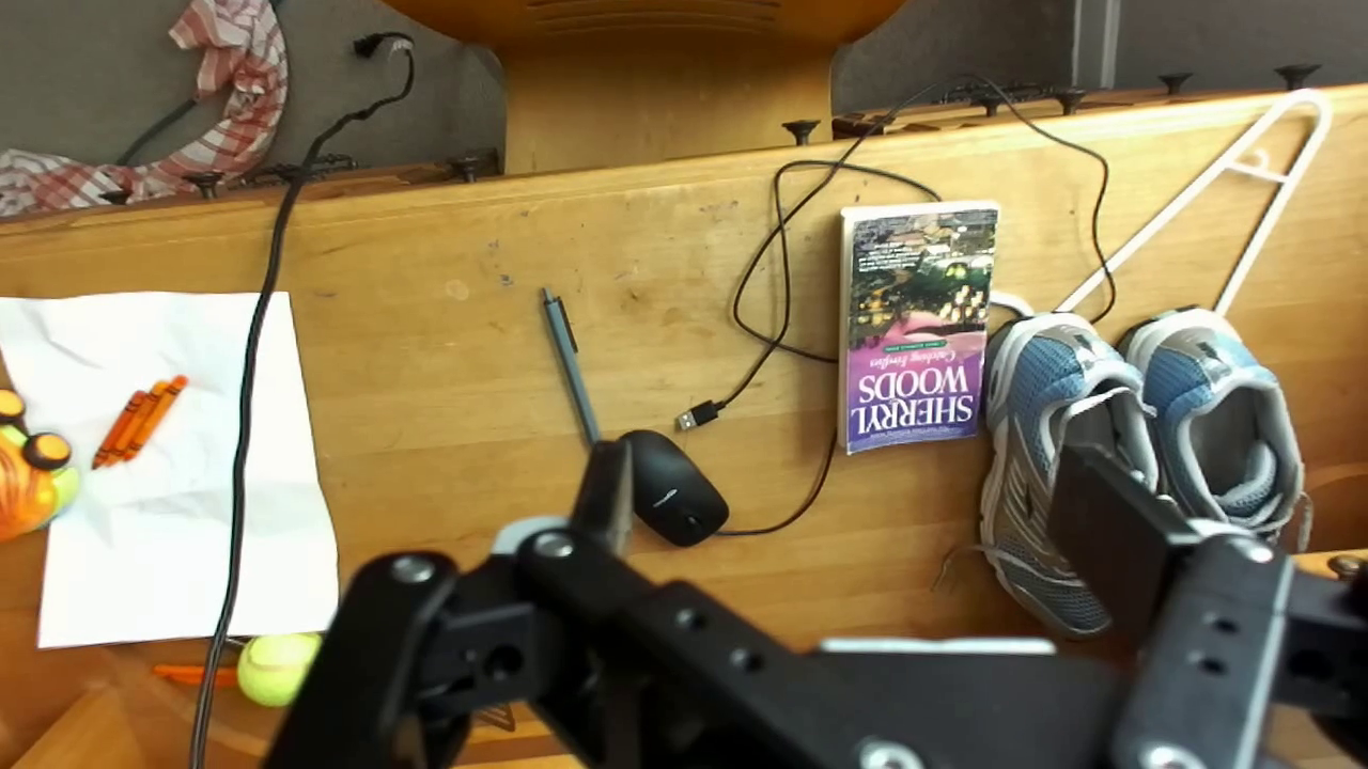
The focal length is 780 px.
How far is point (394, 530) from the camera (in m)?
0.61
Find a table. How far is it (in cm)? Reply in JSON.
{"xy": [426, 407], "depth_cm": 58.0}
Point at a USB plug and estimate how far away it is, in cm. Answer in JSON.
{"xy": [699, 416], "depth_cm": 58.6}
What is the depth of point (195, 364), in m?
0.56
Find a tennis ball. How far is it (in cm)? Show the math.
Location: (277, 668)
Edges: (279, 634), (279, 707)
Apparent span = 707 - 634 = 73 px
Physical span ~ 5.5 cm
Distance = focal length * physical span / apparent span = 780 * 5.5 / 73 = 58.8 cm
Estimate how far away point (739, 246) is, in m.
0.55
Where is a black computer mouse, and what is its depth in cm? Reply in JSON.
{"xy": [673, 489], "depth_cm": 58.3}
